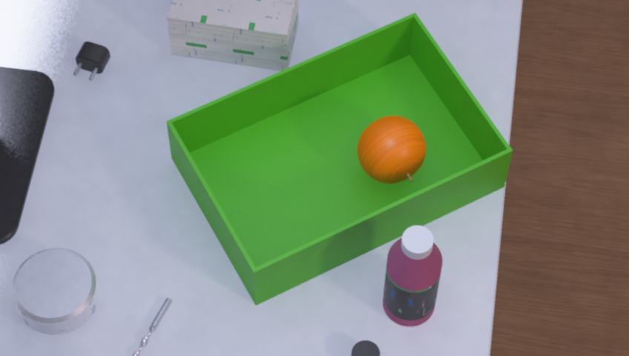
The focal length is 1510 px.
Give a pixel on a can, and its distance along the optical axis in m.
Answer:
[56, 291], 1.518 m

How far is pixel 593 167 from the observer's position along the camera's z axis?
247.3 centimetres

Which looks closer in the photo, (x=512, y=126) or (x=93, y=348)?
(x=93, y=348)

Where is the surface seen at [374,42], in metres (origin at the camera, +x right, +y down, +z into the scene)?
(0.066, -0.148, 1.648)

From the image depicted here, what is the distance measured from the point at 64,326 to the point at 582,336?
104.6cm

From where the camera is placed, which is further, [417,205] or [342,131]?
[342,131]

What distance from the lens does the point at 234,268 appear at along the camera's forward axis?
157.1 cm

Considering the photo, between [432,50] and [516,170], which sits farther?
[516,170]

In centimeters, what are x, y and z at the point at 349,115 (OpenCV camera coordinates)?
(3.9, -6.9, 166.5)

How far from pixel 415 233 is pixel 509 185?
3.419 feet

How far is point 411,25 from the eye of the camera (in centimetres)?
165.8

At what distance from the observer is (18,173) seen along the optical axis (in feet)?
5.303

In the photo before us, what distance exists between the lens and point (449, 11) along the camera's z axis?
174.2 centimetres

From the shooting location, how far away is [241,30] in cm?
164.4

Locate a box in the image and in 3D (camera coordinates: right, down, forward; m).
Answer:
(234, 31), at (-0.087, -0.160, 1.647)

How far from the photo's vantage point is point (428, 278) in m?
1.456

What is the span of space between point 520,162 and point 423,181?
882 millimetres

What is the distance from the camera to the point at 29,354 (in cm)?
152.1

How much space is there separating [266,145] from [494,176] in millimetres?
250
